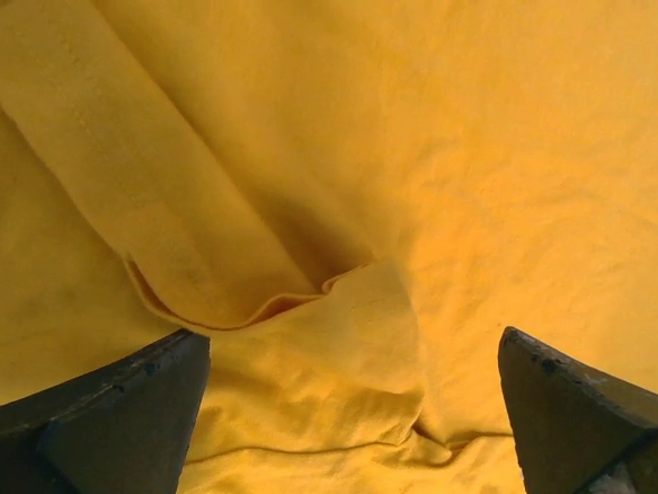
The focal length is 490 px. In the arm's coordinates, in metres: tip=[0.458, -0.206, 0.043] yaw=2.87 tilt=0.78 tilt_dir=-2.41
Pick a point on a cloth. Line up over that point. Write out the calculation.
Cloth: at (345, 183)
Where the gripper would land: (319, 315)
Offset right in the image: about 0.011 m
Offset up in the image: about 0.045 m
Image right, in the arm's axes = (cos(yaw), sin(yaw)) = (cos(2.87), sin(2.87)) = (-0.963, 0.268)
Image up, in the arm's axes = (-sin(yaw), cos(yaw)) = (-0.268, -0.963)
Move = offset right * image right + offset up * image up = 0.011 * (-0.963, 0.268) + 0.045 * (-0.268, -0.963) = (-0.023, -0.040) m
Target = tip + move = (0.458, -0.206) + (-0.023, -0.040) = (0.435, -0.246) m
Length of the move = sqrt((-0.023)^2 + (-0.040)^2) = 0.046 m
Lined up already (within 0.02 m)? 0.046 >= 0.02, so no
